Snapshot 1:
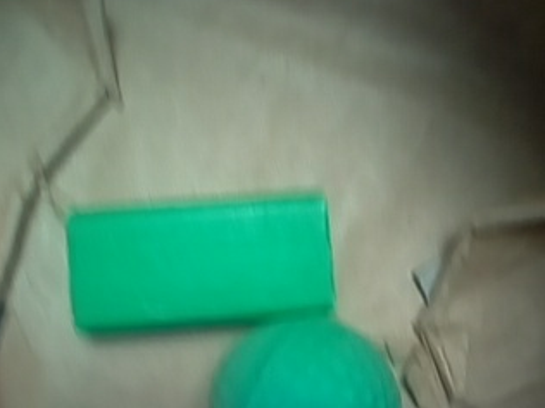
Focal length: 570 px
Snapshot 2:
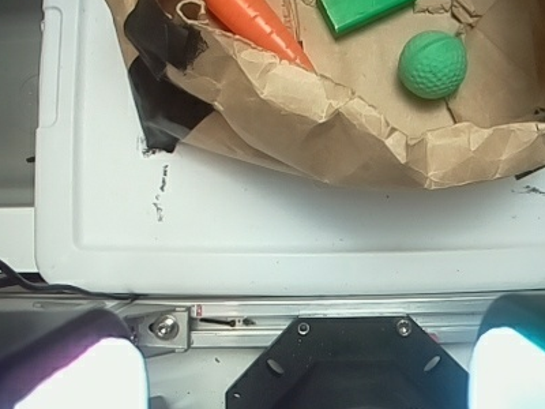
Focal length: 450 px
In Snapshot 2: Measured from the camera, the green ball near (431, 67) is 248 mm away.
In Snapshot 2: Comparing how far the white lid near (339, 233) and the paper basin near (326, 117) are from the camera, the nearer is the paper basin.
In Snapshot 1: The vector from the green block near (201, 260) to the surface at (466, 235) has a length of 68 mm.
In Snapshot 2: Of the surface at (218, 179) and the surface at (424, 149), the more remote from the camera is the surface at (218, 179).
